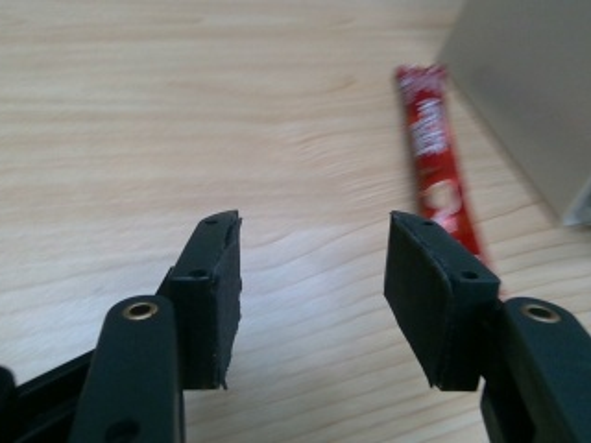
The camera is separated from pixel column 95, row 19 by 8.2 inches.
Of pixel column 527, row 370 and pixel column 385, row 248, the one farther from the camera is pixel column 385, row 248.
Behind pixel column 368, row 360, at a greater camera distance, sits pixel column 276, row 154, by 1.8 inches.
